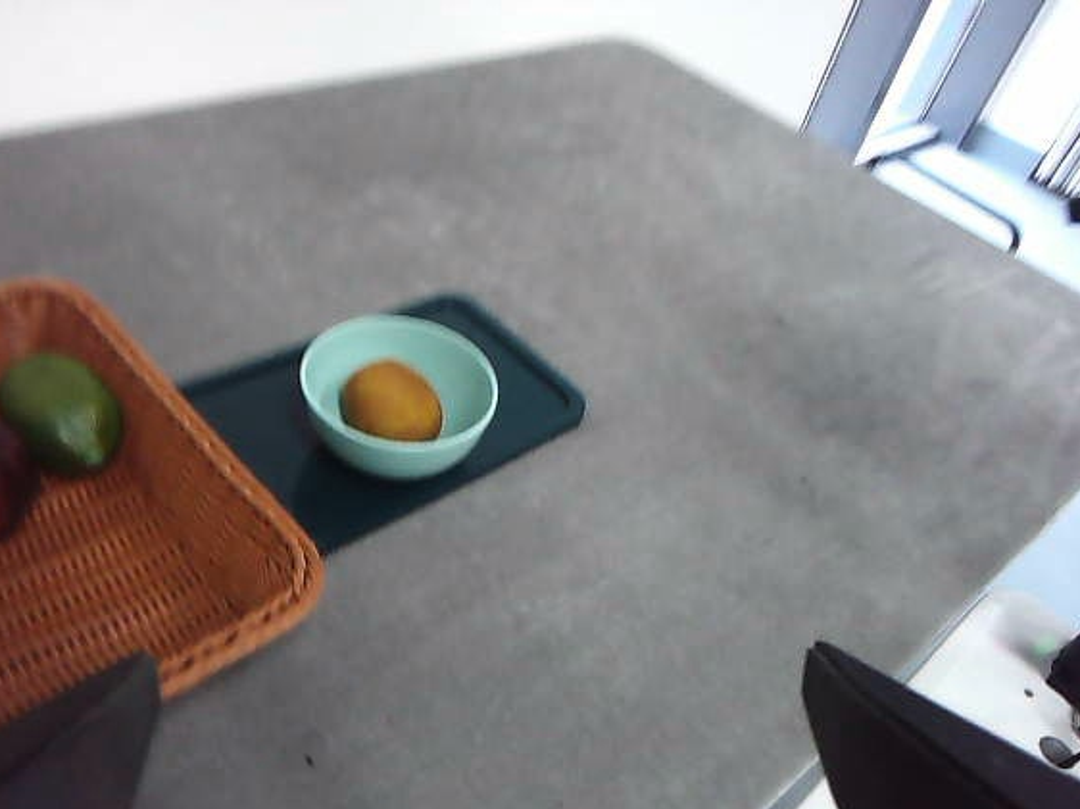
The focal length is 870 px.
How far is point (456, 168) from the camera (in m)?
0.846
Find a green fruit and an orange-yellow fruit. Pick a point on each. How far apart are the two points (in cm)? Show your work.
Green fruit: at (54, 402), depth ≈ 46.2 cm
Orange-yellow fruit: at (391, 402), depth ≈ 52.9 cm
Gap in the image plane ≈ 17.0 cm
Depth gap = 52.9 - 46.2 = 6.7 cm
Distance = sqrt(gap in the image plane^2 + depth gap^2) = sqrt(17.0^2 + 6.7^2) = 18.3 cm
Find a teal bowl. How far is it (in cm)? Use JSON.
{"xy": [460, 373], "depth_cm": 57.0}
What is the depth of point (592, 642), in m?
0.493
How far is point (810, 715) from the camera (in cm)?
12.2
